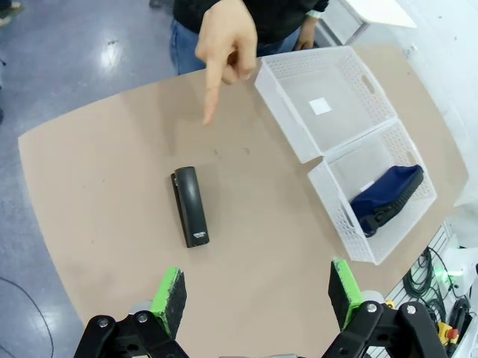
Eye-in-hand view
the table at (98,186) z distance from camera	37.0 cm
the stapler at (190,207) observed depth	36.4 cm
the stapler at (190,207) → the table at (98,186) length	15.2 cm
